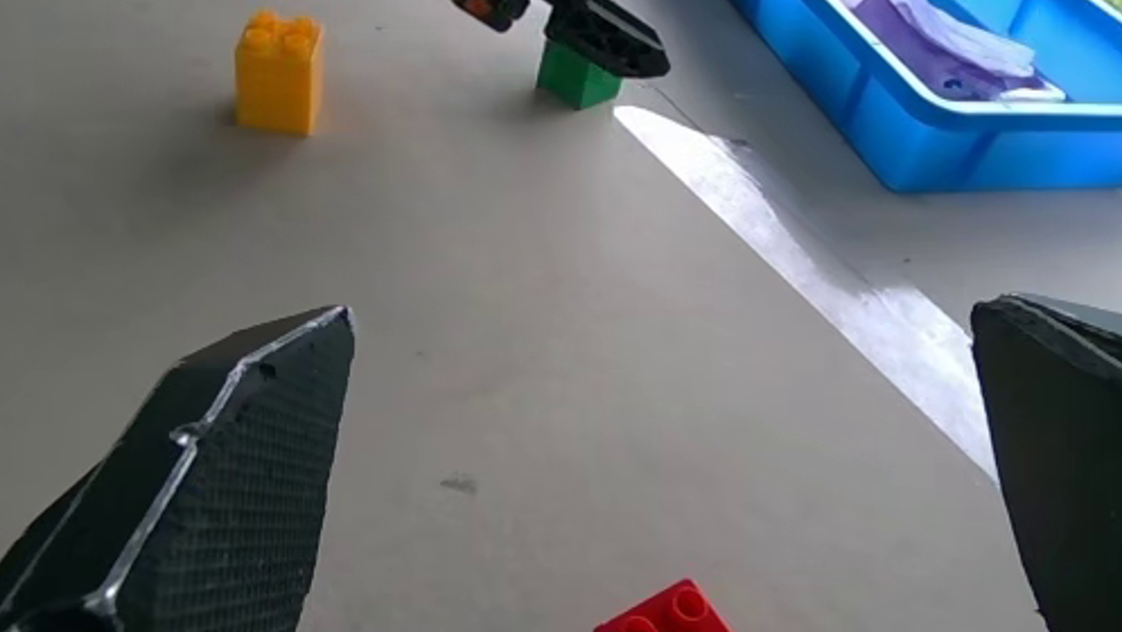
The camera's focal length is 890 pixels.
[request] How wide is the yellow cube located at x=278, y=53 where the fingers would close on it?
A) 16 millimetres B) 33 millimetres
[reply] B)
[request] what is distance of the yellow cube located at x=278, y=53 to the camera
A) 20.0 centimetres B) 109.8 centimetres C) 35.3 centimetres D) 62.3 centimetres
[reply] C)
